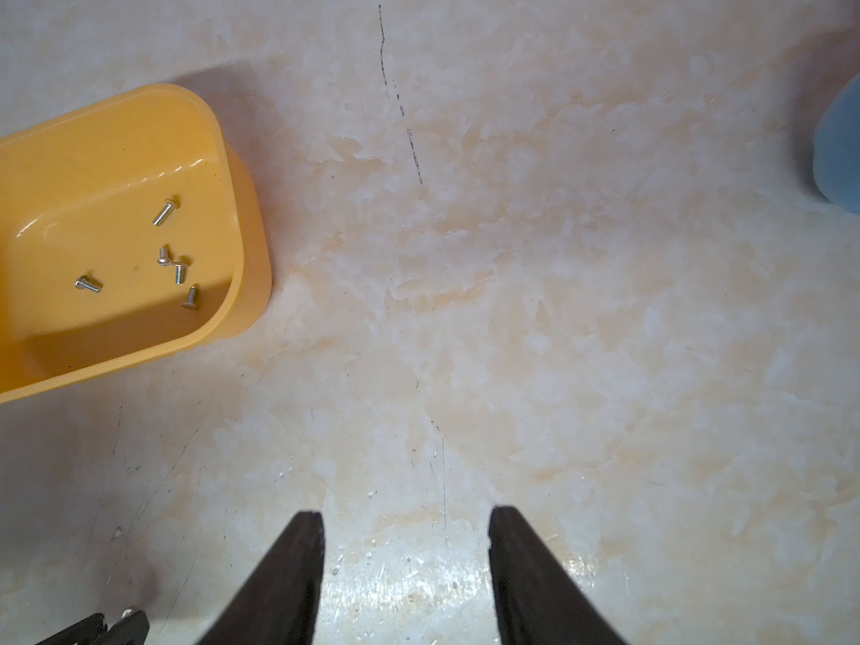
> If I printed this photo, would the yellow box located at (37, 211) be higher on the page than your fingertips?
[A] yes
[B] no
[A]
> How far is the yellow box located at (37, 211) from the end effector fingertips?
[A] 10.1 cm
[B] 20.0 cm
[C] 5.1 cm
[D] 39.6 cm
[D]
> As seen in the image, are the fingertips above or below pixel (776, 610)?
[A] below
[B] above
[B]
